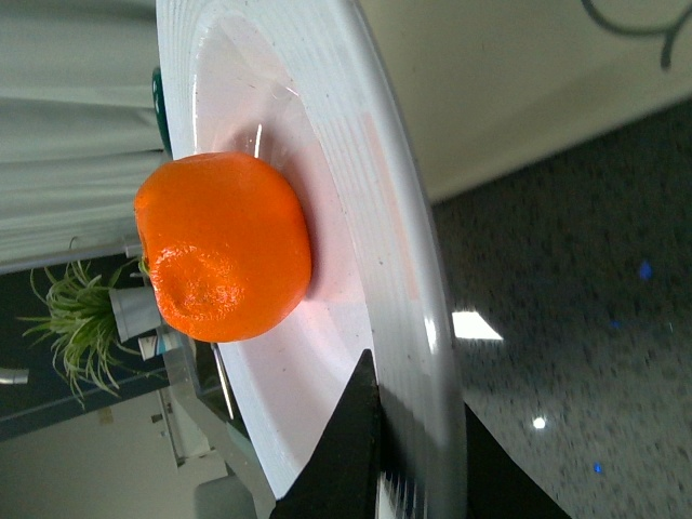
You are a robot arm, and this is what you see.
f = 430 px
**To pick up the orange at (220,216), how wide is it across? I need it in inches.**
2.2 in

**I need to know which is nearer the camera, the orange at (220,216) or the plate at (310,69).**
the plate

